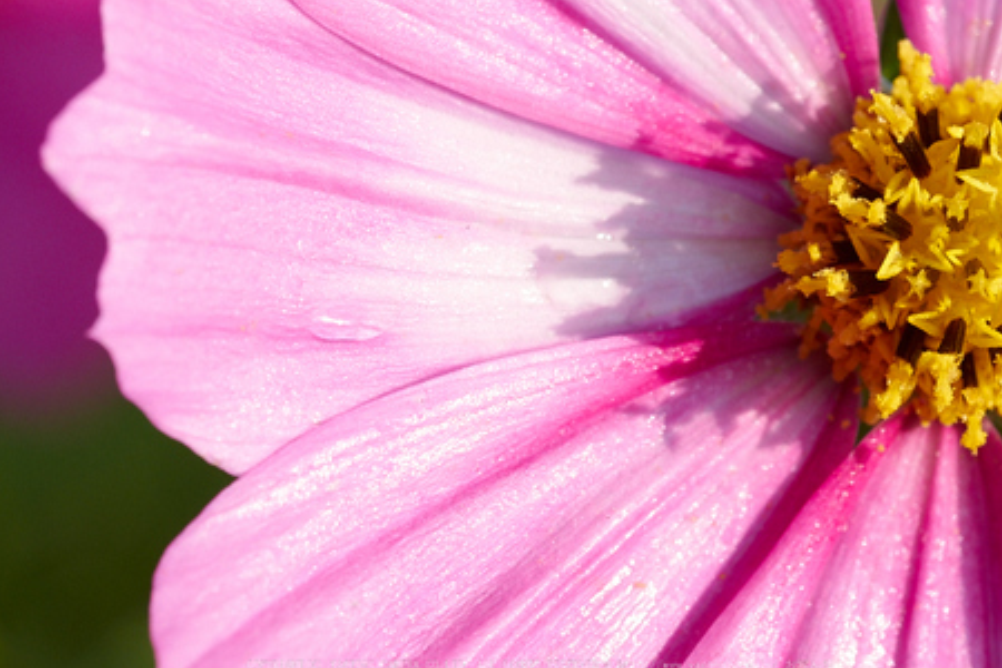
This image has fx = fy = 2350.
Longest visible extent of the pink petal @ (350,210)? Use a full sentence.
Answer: Based on the photo, the length of the pink petal @ (350,210) is estimated at 2.6cm.
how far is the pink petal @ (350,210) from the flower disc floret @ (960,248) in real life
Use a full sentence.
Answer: The segment joining the flower disc floret @ (960,248) and the pink petal @ (350,210) has a length of 2.3cm.
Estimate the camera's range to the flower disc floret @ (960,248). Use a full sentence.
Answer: In this image, the depth of the flower disc floret @ (960,248) is roughly 8.7cm.
